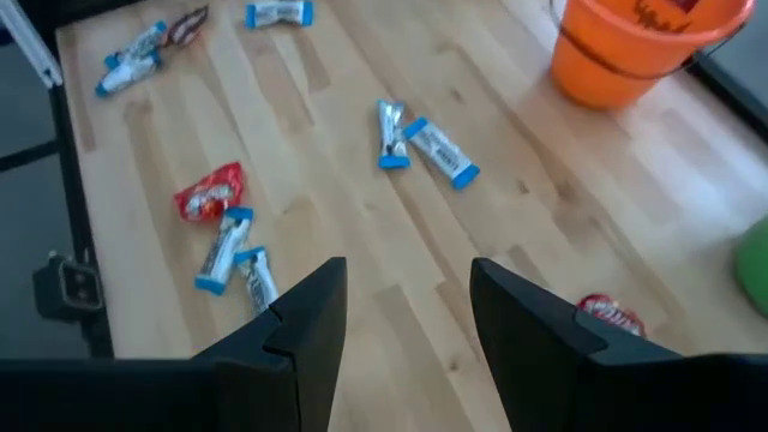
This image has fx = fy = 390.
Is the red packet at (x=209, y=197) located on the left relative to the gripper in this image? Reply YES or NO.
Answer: YES
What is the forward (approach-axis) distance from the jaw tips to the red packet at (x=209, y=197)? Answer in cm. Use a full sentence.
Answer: In the pointing direction, the distance still to close between the jaws and the red packet at (x=209, y=197) is 30.0 cm.
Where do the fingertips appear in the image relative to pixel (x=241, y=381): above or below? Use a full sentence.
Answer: In the image, the fingertips are above pixel (x=241, y=381).
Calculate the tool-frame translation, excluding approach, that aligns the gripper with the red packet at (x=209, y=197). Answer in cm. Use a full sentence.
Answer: In the gripper frame, pointing the fingers straight at the red packet at (x=209, y=197) calls for a shift of 19.5 cm to the left and 7.6 cm down.
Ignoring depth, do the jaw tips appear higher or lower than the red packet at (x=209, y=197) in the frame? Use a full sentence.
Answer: In the frame, the jaw tips appear lower than the red packet at (x=209, y=197).
